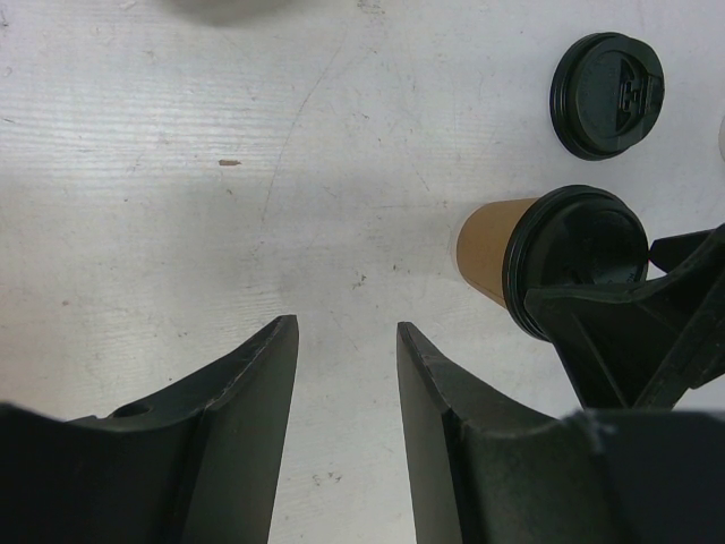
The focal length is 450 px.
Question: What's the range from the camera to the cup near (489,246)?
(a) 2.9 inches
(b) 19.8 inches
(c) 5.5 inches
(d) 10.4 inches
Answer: d

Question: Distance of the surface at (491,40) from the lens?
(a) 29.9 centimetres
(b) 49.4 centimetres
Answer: a

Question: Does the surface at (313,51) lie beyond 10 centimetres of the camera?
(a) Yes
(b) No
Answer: a

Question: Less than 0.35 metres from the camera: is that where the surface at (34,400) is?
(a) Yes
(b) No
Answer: a

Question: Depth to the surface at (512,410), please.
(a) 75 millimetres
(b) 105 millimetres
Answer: a

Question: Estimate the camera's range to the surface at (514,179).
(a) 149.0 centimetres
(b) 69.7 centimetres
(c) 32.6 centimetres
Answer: c

